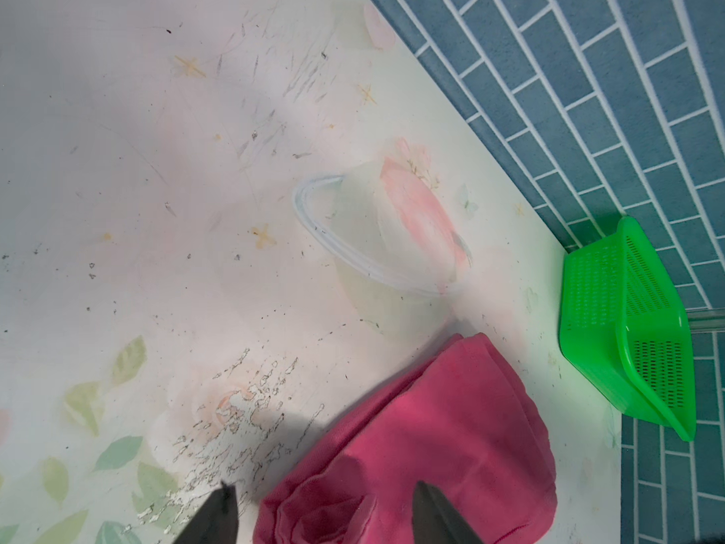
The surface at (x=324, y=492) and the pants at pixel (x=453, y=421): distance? 16.7 centimetres
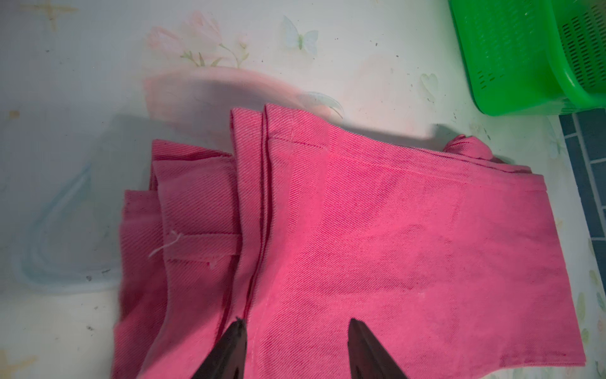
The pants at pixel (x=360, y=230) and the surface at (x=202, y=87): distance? 17.6 centimetres
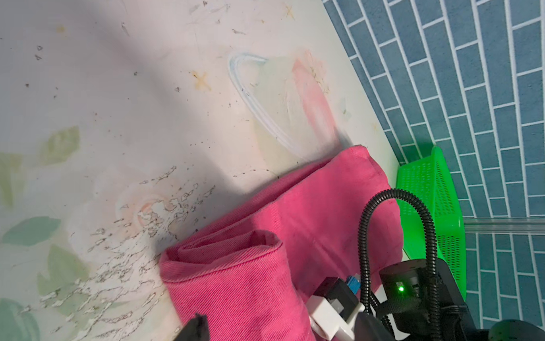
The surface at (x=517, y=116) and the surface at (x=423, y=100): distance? 18.8 centimetres
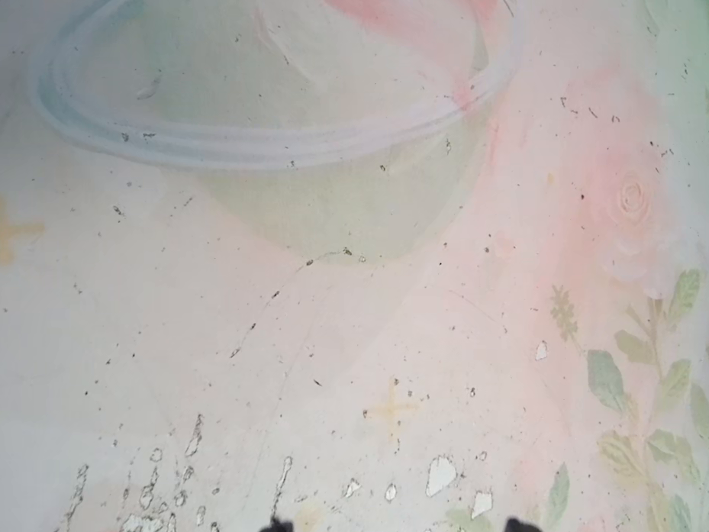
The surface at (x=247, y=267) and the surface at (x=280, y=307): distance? 2.4 centimetres
